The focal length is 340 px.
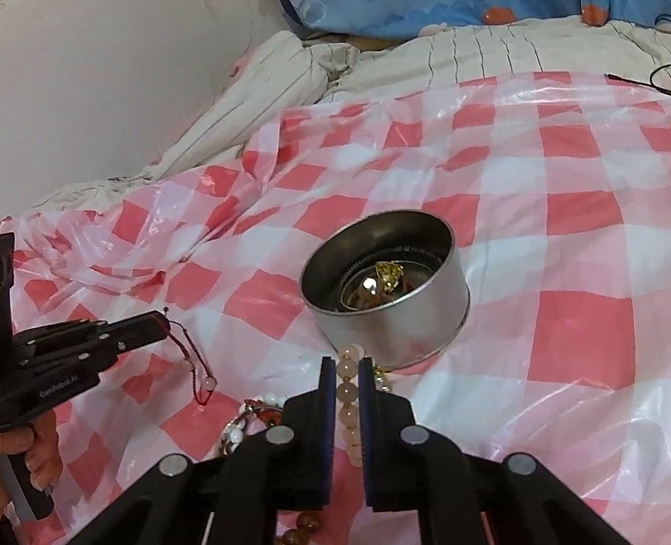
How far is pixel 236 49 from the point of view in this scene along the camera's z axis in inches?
31.29

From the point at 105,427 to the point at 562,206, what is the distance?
0.415 meters

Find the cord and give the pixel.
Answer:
[189,358]

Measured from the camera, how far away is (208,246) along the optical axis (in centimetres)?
36.5

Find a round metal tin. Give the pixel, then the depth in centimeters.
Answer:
(390, 286), 22.3 centimeters

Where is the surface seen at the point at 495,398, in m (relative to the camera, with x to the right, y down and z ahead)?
(0.073, 0.058, 0.139)

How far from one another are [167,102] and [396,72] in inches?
21.57

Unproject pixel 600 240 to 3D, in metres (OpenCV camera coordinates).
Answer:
(0.159, -0.021, 0.161)

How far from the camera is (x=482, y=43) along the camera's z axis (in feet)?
1.823

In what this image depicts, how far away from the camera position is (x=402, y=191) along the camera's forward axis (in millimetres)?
313

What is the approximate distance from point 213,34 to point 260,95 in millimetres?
372

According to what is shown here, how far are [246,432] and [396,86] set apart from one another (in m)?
0.659

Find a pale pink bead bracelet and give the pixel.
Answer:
(348, 392)

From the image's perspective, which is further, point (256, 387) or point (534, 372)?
point (256, 387)

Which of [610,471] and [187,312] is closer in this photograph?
[610,471]

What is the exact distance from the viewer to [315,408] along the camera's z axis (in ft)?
0.290

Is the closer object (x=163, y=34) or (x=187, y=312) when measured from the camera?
(x=187, y=312)

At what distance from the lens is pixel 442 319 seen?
7.00 inches

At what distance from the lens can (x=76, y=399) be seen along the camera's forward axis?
0.894 feet

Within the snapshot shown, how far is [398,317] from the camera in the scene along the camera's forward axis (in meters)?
0.168
